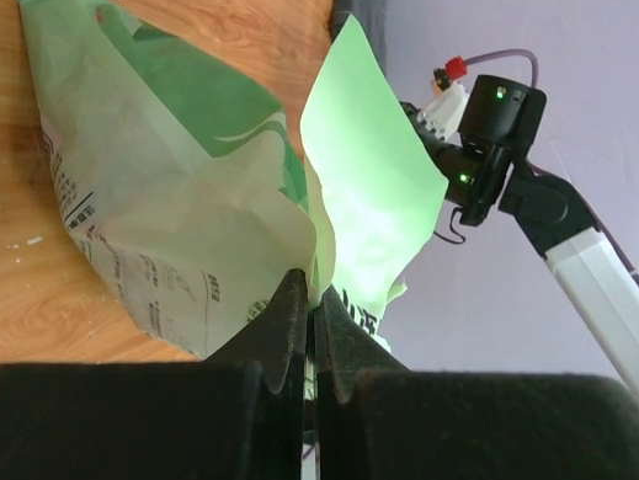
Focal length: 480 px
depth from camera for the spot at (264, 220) About 149 mm
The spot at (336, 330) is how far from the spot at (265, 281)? About 60 mm
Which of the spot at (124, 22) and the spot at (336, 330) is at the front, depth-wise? The spot at (336, 330)
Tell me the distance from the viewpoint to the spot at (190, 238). About 171 mm
